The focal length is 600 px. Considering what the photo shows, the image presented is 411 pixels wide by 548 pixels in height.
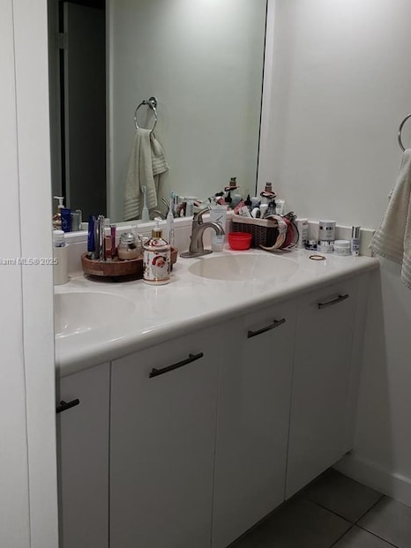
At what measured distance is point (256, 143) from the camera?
2464 millimetres

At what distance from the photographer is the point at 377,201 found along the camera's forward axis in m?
2.17

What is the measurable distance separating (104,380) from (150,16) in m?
1.34

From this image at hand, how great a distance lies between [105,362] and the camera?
1.33 meters

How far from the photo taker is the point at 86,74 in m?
1.89

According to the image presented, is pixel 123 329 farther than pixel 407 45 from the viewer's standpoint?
No

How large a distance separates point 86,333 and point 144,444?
324 millimetres

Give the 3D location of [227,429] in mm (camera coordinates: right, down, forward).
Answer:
(62, 445, 1721)

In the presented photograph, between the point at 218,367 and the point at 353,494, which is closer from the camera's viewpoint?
the point at 218,367

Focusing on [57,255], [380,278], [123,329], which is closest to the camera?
[123,329]

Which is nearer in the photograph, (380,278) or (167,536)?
(167,536)

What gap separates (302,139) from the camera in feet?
7.66

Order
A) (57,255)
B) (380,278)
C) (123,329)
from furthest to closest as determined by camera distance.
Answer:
(380,278), (57,255), (123,329)

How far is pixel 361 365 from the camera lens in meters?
2.31

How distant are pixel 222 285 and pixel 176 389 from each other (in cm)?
41

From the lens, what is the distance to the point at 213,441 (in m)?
1.68

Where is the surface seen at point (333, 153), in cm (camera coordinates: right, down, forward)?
(49, -46, 226)

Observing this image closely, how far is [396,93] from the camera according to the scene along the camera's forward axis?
205 cm

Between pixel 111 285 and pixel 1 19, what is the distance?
4.09 feet

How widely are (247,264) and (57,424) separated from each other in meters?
1.13

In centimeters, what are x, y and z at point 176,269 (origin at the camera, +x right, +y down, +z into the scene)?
(-10, -2, 200)

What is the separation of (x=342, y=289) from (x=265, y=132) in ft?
2.50

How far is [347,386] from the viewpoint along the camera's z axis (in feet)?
7.44
